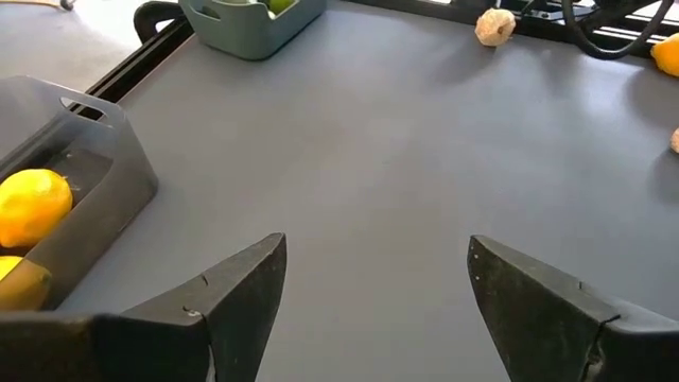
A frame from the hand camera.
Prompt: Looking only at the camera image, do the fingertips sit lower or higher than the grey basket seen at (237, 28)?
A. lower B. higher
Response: A.

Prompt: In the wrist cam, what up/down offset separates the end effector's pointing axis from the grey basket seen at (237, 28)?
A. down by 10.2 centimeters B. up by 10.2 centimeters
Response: B.

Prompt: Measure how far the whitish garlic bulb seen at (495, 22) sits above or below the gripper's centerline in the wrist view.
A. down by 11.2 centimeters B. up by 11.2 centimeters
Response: B.

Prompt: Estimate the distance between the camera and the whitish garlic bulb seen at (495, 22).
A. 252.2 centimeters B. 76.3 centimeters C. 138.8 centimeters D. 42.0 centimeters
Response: D.

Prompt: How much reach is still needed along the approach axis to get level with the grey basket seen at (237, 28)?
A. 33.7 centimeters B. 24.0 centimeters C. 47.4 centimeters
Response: A.

